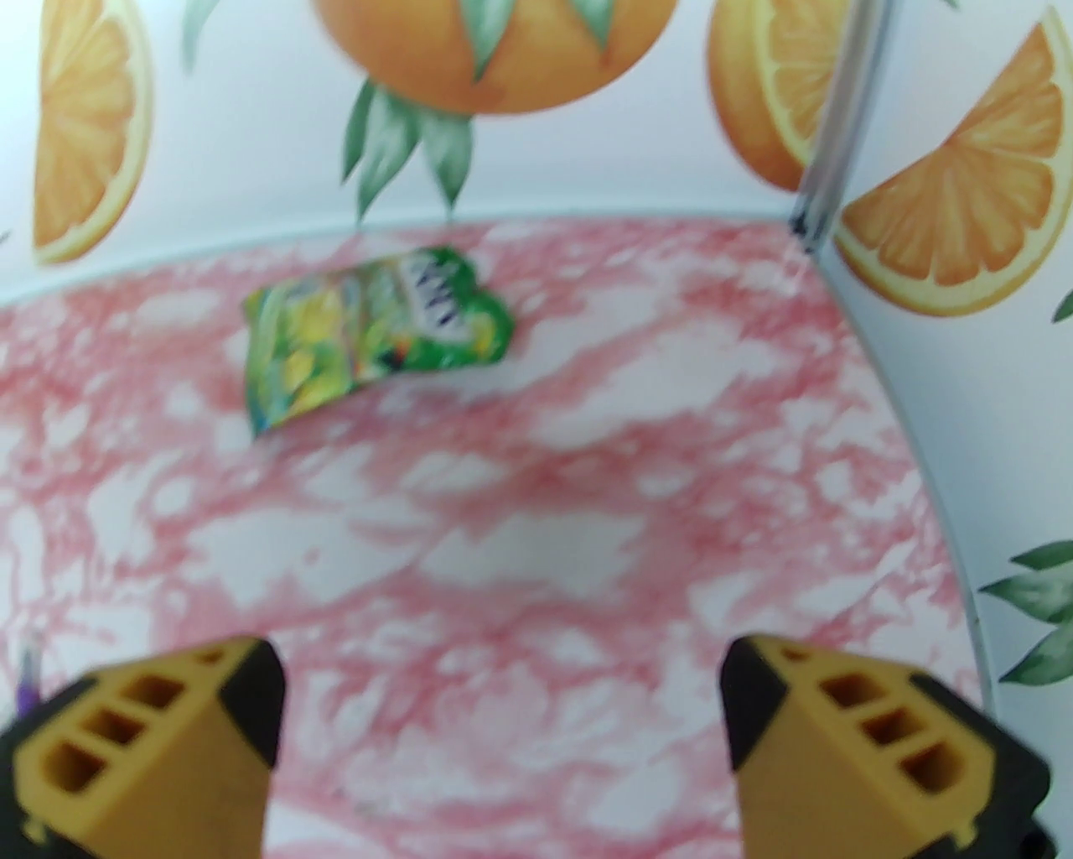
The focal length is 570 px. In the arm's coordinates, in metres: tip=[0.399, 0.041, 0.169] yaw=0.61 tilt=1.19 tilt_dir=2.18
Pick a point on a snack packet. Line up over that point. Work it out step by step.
Snack packet: pixel (325, 335)
Where the gripper would land: (509, 753)
Offset right in the image ≈ -0.109 m
Offset up in the image ≈ 0.220 m
Image right, in the arm's axes = (cos(yaw), sin(yaw)) = (cos(0.61), sin(0.61)) = (0.820, 0.573)
Image up, in the arm's axes = (-sin(yaw), cos(yaw)) = (-0.573, 0.820)
Move = offset right × image right + offset up × image up = -0.109 × (0.820, 0.573) + 0.220 × (-0.573, 0.820) = (-0.215, 0.118) m
Goal = tip + move = (0.399, 0.041) + (-0.215, 0.118) = (0.184, 0.159) m
Length of the move = √((-0.215)² + 0.118²) = 0.245 m
Already lined up (within 0.02 m)? 0.245 ≥ 0.02, so no
